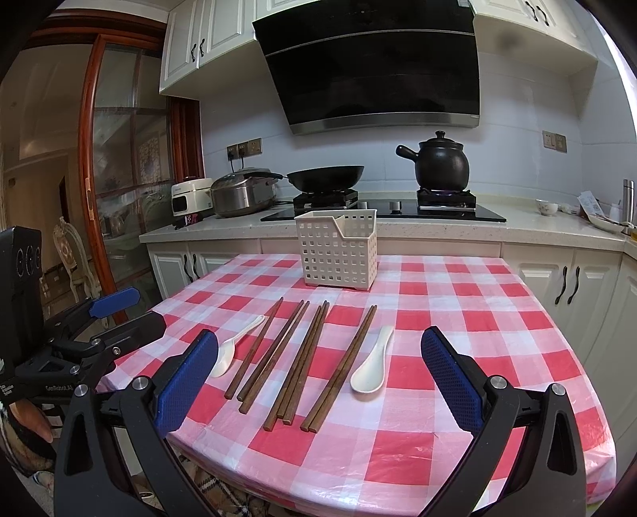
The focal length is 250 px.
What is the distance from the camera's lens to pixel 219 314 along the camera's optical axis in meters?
0.432

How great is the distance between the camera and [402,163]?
1.068 meters

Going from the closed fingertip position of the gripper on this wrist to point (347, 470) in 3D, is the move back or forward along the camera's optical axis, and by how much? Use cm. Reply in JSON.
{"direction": "forward", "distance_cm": 2.4}

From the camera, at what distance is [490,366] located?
230mm

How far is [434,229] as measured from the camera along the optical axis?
57.1cm

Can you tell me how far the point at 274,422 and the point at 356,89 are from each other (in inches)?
44.32

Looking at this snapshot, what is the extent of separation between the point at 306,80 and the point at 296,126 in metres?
0.250

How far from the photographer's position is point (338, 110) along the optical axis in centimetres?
95.2

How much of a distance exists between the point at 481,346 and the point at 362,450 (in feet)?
0.697

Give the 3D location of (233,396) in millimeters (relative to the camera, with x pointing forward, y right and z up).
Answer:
(244, -102, -157)

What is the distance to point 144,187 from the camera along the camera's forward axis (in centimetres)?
117.1

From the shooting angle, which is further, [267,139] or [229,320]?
[267,139]

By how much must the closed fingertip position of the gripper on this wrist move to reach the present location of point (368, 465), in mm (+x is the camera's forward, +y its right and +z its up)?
(25, 41, -138)

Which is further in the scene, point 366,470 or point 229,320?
point 229,320

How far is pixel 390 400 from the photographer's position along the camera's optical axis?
8.80 inches

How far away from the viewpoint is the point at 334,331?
0.357 metres

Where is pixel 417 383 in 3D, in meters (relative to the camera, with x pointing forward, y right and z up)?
(0.238, 0.110, -0.136)

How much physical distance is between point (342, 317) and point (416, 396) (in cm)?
19.0

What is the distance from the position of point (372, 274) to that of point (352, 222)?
0.118m

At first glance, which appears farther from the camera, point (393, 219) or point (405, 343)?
point (393, 219)

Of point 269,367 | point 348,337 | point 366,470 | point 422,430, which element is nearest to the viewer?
point 366,470

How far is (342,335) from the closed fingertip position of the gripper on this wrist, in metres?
0.228

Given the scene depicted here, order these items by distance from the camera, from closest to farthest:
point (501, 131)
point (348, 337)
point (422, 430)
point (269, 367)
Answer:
point (422, 430), point (269, 367), point (348, 337), point (501, 131)

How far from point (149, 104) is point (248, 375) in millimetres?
1699

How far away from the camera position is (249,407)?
22.9 centimetres

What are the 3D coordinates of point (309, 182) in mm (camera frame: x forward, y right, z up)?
(864, -40, 294)

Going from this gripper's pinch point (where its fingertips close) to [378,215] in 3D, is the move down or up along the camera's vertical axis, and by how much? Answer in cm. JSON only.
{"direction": "up", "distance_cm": 17.4}
